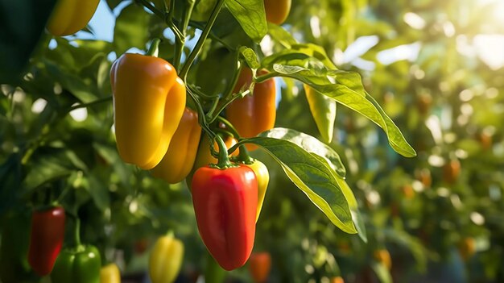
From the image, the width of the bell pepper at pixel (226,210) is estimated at 5 centimetres.
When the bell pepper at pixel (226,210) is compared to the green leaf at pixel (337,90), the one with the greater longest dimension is the green leaf.
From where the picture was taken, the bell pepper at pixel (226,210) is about 67 centimetres away.
